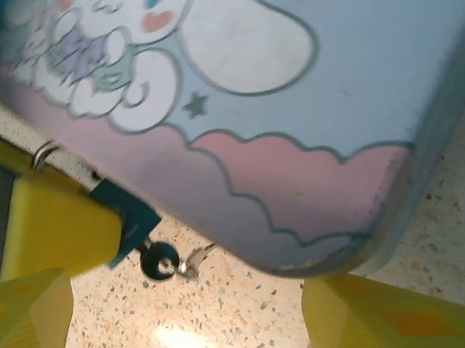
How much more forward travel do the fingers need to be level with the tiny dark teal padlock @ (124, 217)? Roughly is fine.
3 cm
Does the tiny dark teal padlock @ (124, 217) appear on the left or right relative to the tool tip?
Left
